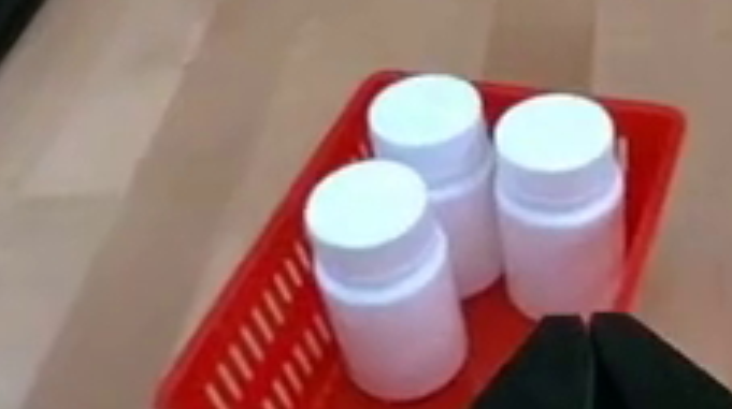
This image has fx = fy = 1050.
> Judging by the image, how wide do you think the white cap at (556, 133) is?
Roughly 3.5 centimetres.
